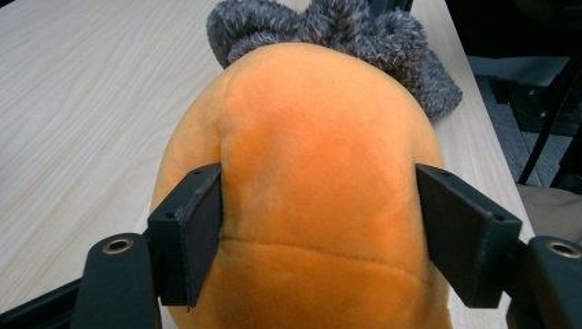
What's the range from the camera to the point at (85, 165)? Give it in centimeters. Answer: 21.3 centimeters
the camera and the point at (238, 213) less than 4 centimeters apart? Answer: no
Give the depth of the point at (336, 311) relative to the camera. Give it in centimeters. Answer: 8.0 centimeters
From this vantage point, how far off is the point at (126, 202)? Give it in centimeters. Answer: 19.0 centimeters
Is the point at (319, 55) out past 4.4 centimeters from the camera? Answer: yes
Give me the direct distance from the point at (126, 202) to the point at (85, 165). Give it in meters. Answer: 0.054 meters
